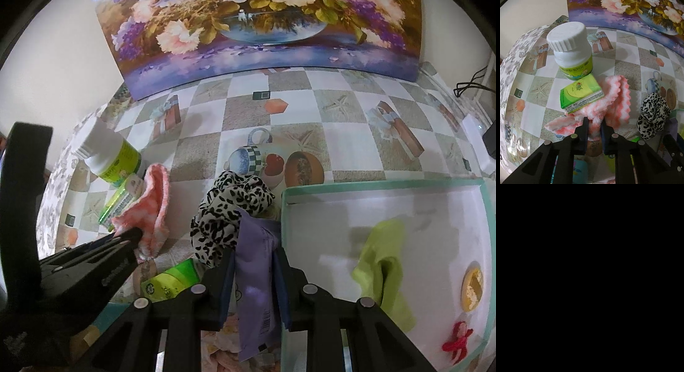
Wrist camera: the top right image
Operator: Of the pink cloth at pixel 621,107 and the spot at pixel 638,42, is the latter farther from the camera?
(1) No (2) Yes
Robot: 2
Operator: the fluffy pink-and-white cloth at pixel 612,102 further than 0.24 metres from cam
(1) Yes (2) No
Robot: 2
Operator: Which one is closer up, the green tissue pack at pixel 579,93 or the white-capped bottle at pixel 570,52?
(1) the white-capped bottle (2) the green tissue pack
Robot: 1
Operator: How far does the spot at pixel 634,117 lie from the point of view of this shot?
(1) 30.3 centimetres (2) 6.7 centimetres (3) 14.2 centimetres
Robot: 3
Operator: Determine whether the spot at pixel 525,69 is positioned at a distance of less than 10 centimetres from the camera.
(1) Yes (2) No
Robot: 2
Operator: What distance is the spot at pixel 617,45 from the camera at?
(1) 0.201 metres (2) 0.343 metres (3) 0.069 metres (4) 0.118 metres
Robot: 1
